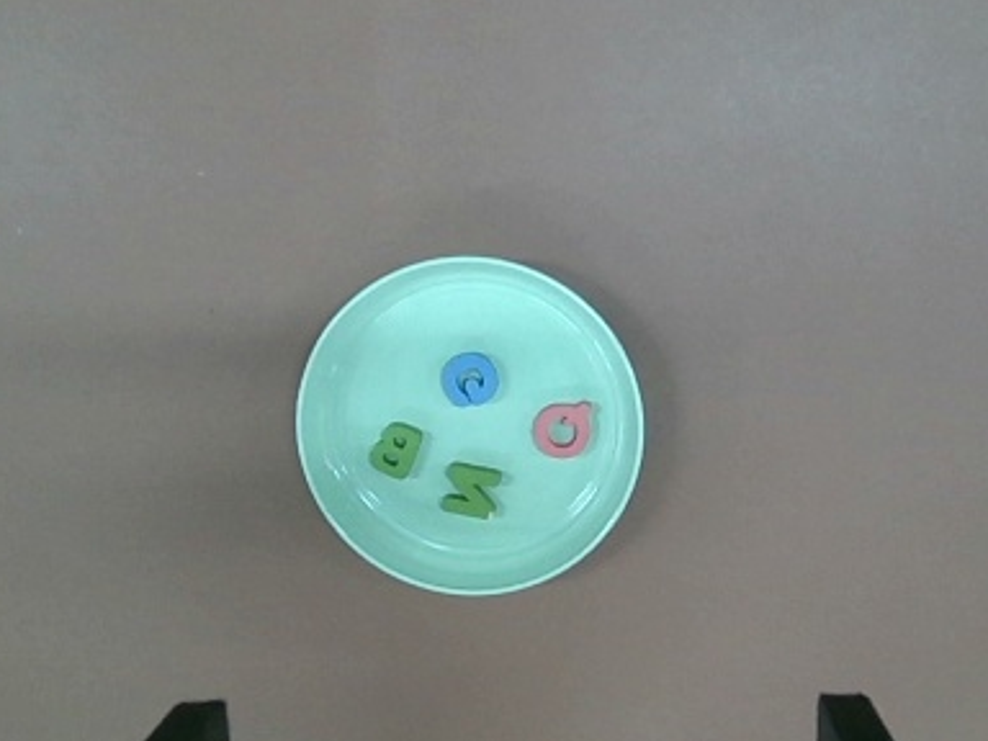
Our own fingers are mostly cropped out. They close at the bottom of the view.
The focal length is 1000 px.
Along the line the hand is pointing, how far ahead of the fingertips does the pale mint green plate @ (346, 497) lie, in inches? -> ~16.4 in.
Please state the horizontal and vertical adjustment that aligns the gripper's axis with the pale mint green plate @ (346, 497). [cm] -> Left by 12.9 cm, down by 7.5 cm.
